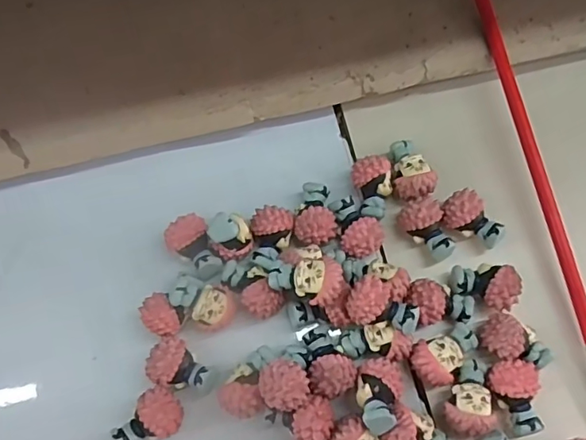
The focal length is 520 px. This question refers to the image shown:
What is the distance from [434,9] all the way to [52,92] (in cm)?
19.6

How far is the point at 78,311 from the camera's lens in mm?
225

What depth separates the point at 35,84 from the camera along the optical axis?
0.828 ft

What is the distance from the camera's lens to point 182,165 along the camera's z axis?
0.253 metres

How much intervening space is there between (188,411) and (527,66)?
9.18 inches

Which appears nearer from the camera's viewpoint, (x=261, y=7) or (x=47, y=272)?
(x=47, y=272)

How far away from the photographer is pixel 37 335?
22.4 cm

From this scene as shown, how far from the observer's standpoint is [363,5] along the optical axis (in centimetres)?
26.9

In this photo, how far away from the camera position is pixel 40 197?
23.6cm

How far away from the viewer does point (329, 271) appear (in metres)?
0.206

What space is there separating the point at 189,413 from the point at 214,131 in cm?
12.9

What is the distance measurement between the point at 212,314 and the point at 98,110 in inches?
4.46

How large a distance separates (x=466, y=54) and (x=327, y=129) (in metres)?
0.078

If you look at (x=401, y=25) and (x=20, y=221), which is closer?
(x=20, y=221)

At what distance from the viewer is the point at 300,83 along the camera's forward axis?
9.93 inches

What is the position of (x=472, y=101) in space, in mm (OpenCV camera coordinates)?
(94, -62, 270)

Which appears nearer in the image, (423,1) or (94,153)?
(94,153)

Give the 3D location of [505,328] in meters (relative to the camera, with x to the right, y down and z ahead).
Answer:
(0.088, 0.045, 0.213)

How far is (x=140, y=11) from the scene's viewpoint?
26.6 centimetres

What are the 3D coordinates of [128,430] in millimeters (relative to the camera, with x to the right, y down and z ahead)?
(-66, 84, 206)

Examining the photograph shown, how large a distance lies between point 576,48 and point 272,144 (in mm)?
163
